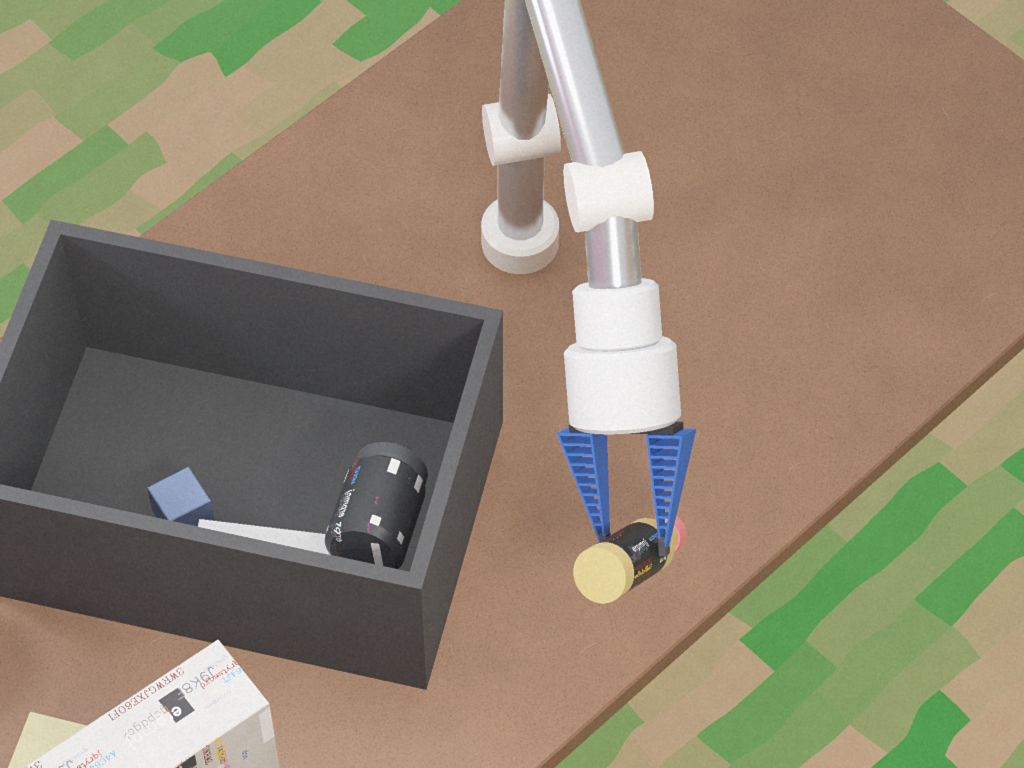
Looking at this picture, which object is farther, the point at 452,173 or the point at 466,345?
the point at 452,173

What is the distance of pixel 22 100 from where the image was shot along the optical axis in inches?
138.61

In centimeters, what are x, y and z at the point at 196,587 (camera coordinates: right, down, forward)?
(-24.7, 15.9, 214.1)

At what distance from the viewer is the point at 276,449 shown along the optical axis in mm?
2314

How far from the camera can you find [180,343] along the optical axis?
2327 mm

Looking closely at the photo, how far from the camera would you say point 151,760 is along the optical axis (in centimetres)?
192.2

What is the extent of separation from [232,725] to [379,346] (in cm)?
42.9

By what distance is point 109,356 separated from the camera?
7.756 ft

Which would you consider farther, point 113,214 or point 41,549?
point 113,214

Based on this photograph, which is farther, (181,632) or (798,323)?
(798,323)

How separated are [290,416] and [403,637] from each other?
0.28 metres

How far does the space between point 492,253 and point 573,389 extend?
1.265ft

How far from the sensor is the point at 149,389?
7.697 feet

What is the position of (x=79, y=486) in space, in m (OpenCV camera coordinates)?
(-0.362, 0.086, 2.294)

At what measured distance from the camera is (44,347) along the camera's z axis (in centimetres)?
224.8

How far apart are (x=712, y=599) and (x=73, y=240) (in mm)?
599

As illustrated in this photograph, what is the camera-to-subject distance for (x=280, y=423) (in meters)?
2.33
